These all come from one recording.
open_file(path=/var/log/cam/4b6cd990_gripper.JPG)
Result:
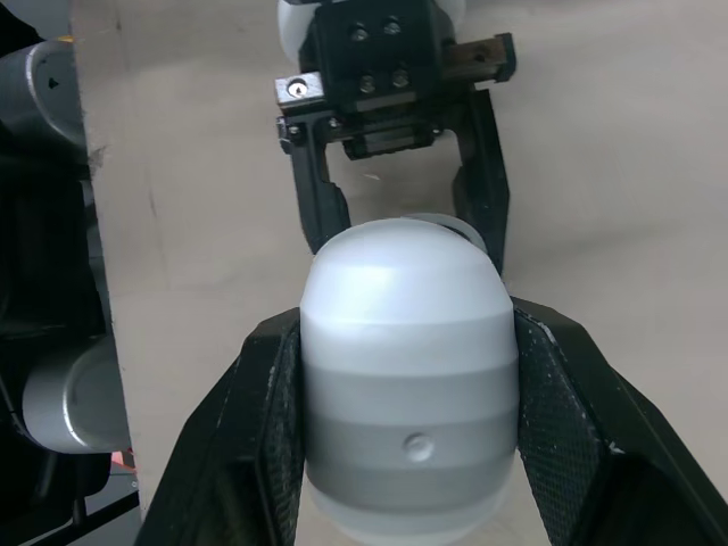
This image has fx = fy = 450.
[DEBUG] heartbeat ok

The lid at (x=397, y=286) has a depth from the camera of 7.7 cm.
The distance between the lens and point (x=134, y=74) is 22.1 cm.
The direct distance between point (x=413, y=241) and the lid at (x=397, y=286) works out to 1.1 cm.
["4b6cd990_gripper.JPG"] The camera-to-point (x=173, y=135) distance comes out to 21.8 cm.
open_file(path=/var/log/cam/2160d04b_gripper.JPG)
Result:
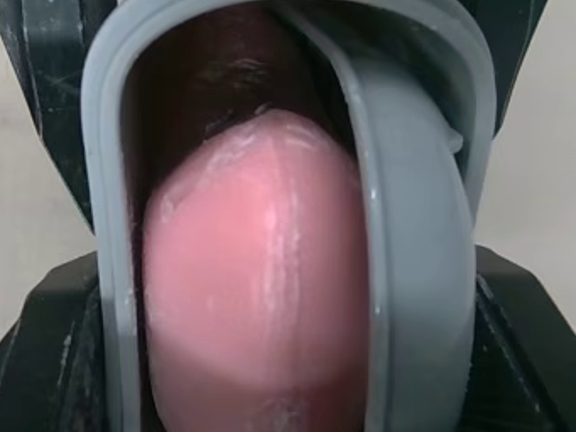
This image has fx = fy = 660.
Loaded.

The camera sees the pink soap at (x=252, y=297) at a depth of 6.0 cm.
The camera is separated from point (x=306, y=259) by 5.9 cm.
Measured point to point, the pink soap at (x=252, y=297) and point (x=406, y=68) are 3.2 cm apart.
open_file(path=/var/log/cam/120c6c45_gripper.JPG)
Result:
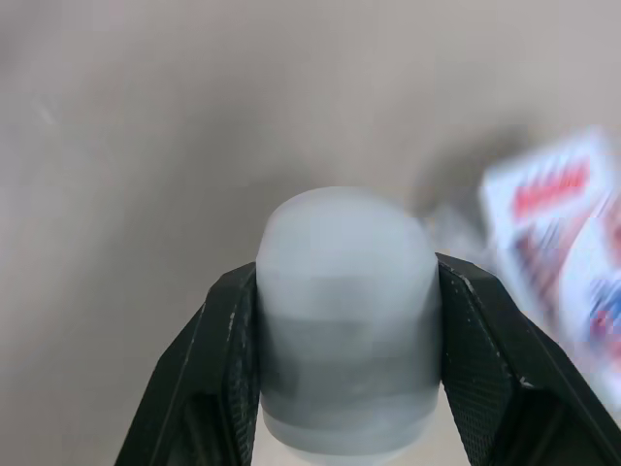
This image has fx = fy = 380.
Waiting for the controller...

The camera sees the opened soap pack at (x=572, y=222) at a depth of 11.6 cm.
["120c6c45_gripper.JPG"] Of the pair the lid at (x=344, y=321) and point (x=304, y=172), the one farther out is point (x=304, y=172).
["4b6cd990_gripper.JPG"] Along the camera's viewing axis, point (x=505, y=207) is 14.7 cm out.
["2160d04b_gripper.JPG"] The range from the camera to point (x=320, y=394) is 6.3 cm.
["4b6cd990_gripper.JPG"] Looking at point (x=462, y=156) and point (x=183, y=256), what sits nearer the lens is point (x=462, y=156).
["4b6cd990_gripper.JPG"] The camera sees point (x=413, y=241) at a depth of 8.4 cm.
